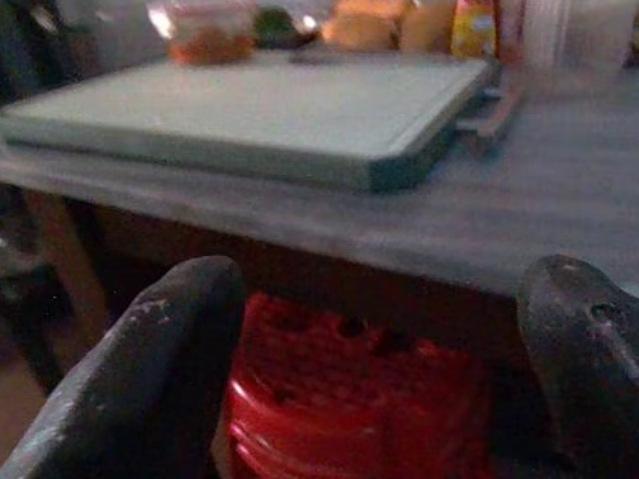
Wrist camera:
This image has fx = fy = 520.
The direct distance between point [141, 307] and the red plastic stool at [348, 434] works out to 464 millimetres.
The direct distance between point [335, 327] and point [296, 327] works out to 47 millimetres.
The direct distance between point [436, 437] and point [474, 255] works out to 317 millimetres.
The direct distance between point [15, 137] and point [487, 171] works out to 377 millimetres.
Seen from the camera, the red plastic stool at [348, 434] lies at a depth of 498 millimetres.
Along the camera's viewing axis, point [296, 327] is 605 millimetres out.
